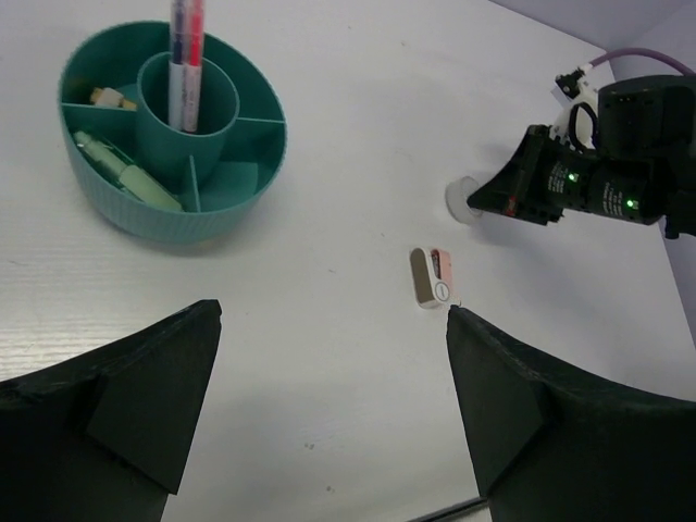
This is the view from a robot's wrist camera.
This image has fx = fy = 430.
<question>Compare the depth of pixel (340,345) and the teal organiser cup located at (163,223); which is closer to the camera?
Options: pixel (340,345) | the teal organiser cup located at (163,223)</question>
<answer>the teal organiser cup located at (163,223)</answer>
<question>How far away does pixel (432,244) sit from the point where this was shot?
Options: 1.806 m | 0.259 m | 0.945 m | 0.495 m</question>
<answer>0.495 m</answer>
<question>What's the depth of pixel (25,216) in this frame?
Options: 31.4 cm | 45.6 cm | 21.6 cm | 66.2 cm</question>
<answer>31.4 cm</answer>
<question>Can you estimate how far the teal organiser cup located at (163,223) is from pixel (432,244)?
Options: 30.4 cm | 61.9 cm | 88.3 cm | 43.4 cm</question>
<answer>30.4 cm</answer>
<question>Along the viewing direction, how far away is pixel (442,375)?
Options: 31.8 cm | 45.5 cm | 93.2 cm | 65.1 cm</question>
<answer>45.5 cm</answer>
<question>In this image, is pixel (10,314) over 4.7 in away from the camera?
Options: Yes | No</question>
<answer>Yes</answer>
